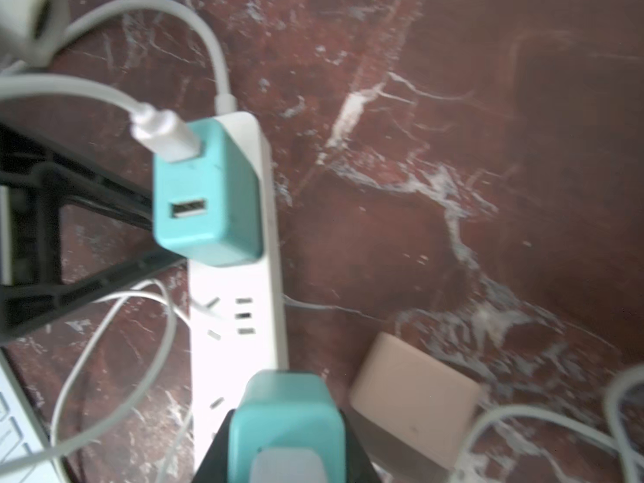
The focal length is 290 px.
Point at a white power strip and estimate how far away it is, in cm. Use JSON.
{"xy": [239, 332], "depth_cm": 13.3}
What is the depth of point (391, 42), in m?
0.166
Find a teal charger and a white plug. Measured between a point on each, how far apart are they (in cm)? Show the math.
Teal charger: pixel (207, 202), depth ≈ 9.3 cm
White plug: pixel (161, 129), depth ≈ 8.3 cm
Difference across the image ≈ 2.0 cm
Depth difference = 9.3 − 8.3 = 1.0 cm
Total distance = √(difference across the image² + depth difference²) = √(2.0² + 1.0²) = 2.2 cm
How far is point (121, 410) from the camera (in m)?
0.163
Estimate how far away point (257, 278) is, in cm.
13.5
